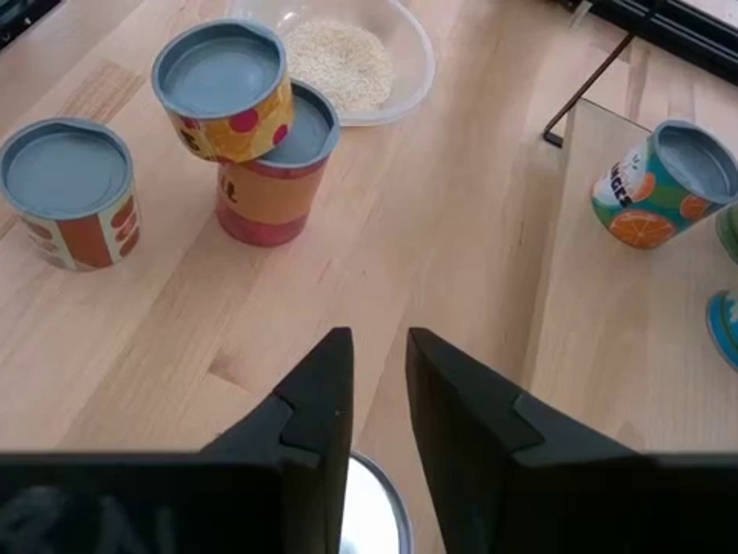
> What's the distance from my viewpoint to the spot at pixel (498, 97)? I need it in centimeters. Leave out the unit.
46.1
> how far away is the spot at pixel (423, 410) from the camera in this shot
I need it in centimeters. Leave out the unit.
9.5
> camera to the spot at pixel (331, 470) distance pls
I need it in centimeters. Leave out the unit.
6.9
